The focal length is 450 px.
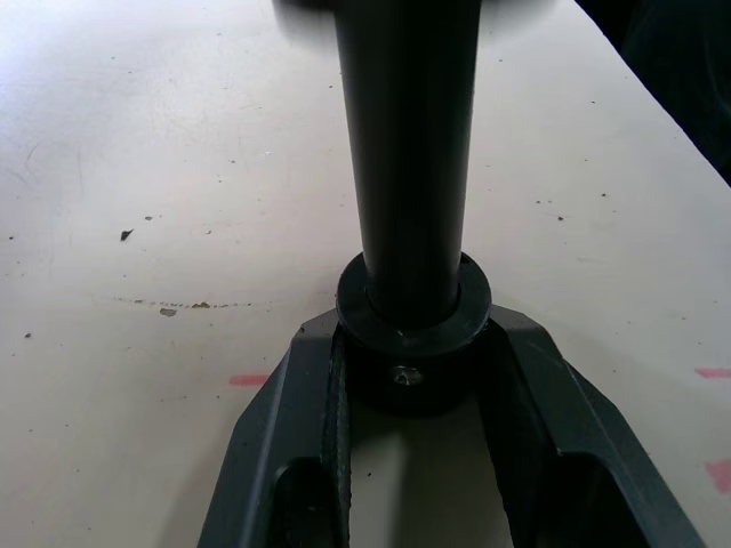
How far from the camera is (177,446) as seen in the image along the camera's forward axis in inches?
3.46

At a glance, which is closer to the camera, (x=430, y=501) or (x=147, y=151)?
(x=430, y=501)

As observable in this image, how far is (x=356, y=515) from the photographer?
0.079m

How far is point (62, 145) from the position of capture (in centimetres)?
16.2

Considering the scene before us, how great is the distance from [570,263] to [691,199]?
49 mm

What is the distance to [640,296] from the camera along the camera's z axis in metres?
0.106

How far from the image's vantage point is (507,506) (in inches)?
2.79

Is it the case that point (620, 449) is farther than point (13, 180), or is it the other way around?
point (13, 180)

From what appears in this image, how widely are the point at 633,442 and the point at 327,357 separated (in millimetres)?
46

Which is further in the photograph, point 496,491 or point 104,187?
point 104,187

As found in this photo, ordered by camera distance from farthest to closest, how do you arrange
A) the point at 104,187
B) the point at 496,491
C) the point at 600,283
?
1. the point at 104,187
2. the point at 600,283
3. the point at 496,491

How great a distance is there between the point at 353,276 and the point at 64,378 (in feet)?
0.234

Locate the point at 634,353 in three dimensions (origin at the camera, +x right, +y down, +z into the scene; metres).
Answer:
(0.059, 0.017, 0.097)

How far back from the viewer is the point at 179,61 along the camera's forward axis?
19.9cm

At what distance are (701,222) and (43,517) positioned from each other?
0.555ft

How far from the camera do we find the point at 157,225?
13.2 cm

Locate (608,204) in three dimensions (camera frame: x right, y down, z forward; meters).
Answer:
(0.071, -0.020, 0.128)

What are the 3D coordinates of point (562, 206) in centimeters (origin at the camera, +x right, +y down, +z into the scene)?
(5.7, -2.0, 12.8)

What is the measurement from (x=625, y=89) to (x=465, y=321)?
0.483 ft

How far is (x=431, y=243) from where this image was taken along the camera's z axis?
0.220 ft

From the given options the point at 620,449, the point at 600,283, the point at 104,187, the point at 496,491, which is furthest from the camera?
the point at 104,187

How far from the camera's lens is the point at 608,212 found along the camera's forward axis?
0.126 metres
